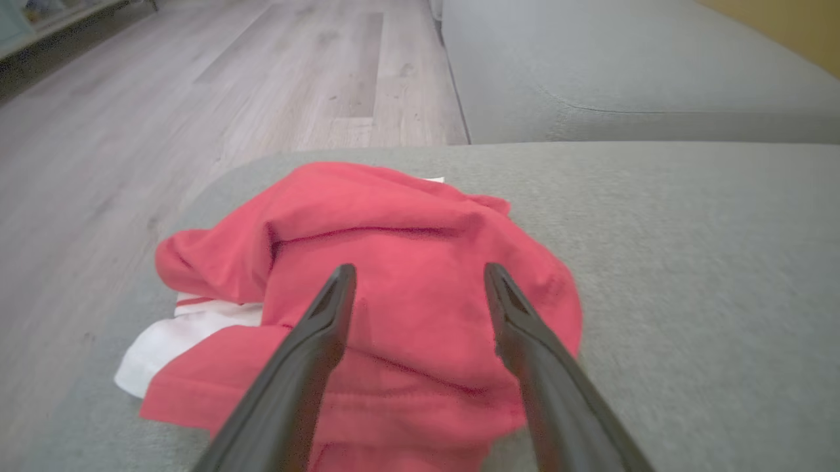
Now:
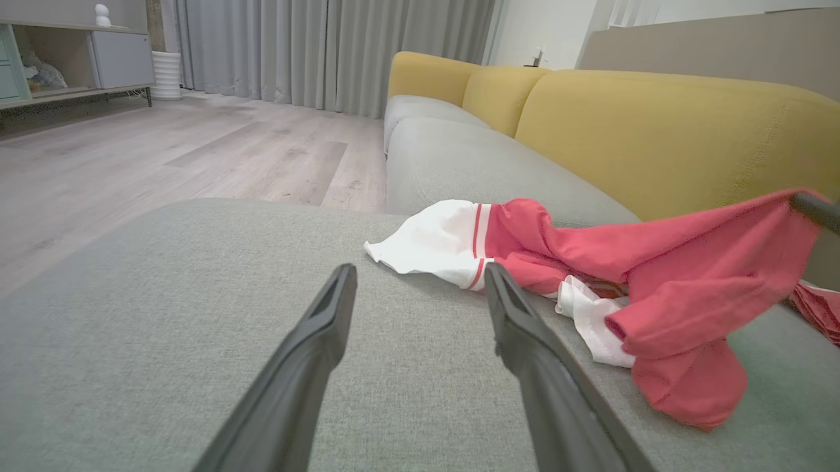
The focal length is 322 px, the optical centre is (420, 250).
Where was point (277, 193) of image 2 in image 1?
[323, 98]
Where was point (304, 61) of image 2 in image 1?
out of view
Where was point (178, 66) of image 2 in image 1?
out of view
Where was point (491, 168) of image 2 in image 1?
[631, 28]
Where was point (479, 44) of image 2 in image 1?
out of view
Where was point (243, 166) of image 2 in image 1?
[276, 68]
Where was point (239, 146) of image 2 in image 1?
[263, 42]
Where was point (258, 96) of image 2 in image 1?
out of view
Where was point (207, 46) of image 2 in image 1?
out of view
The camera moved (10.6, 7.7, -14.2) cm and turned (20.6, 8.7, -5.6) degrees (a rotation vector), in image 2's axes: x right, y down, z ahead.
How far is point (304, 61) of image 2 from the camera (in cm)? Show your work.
Same point in image 1: out of view, so can't triangulate
Depth ≈ 305.7 cm
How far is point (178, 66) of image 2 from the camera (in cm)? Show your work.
Same point in image 1: out of view, so can't triangulate
Depth ≈ 240.2 cm
